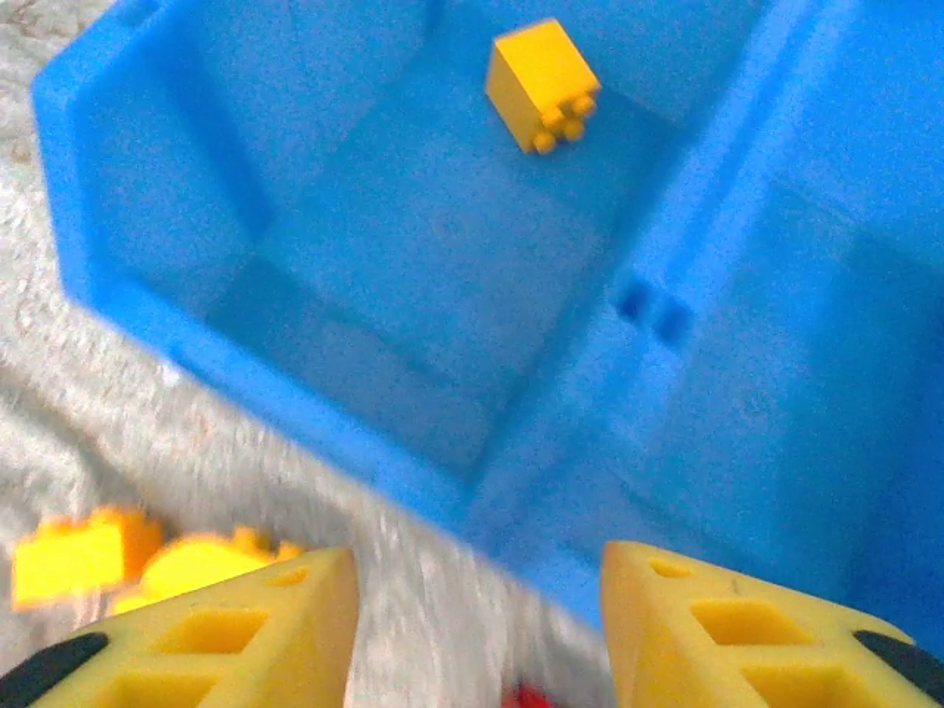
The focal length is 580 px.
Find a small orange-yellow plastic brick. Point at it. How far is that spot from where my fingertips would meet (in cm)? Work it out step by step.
Where the fingertips would meet: at (480, 572), depth: about 9.3 cm
Small orange-yellow plastic brick: at (542, 87), depth: about 24.2 cm
Ahead = object depth - fingertip depth = 24.2 - 9.3 = 14.9 cm
Right of the fingertips: about 2.8 cm
Down from the fingertips: about -14.8 cm
Straight-line distance = sqrt(ahead^2 + right^2 + down^2) = sqrt(14.9^2 + 2.8^2 + (-14.8)^2) = 21.2 cm
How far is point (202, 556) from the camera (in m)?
0.181
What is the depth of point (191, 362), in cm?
17.7
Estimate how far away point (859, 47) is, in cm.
20.9
